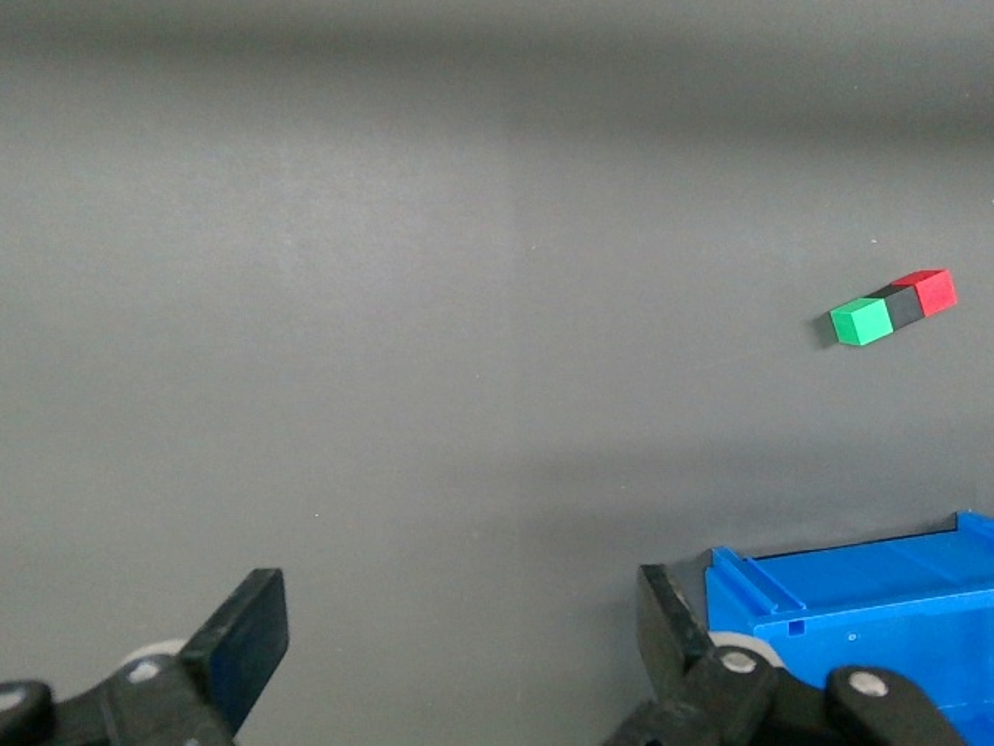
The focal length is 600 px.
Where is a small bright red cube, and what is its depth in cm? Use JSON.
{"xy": [934, 283], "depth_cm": 57.9}
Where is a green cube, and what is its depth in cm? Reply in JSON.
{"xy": [861, 322], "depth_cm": 58.0}
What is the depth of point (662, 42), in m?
0.573
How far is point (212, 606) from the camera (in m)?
0.599
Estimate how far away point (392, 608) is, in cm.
61.3
